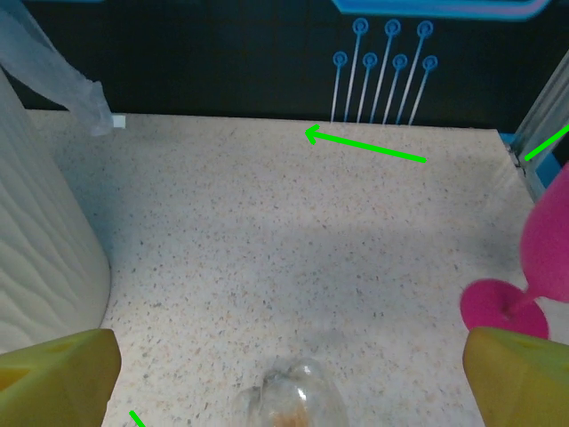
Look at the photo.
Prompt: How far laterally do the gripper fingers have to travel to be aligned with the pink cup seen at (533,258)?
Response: right: 16.5 cm

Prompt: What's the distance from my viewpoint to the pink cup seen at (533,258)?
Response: 23.2 cm

